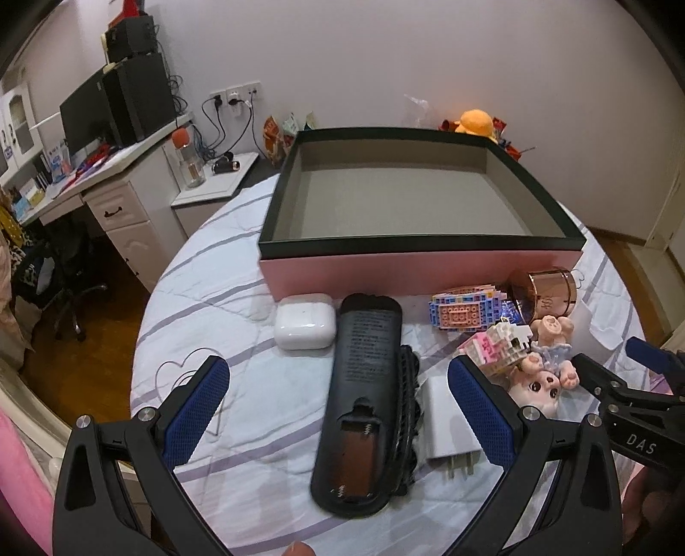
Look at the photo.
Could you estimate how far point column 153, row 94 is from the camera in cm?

66.4 cm

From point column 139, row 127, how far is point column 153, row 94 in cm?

17.3 cm

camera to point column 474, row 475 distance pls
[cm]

11.0 cm

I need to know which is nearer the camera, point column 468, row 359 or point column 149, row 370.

point column 468, row 359

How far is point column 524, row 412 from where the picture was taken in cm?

6.2 cm

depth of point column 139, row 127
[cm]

66.1 cm

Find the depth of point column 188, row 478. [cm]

11.4 cm

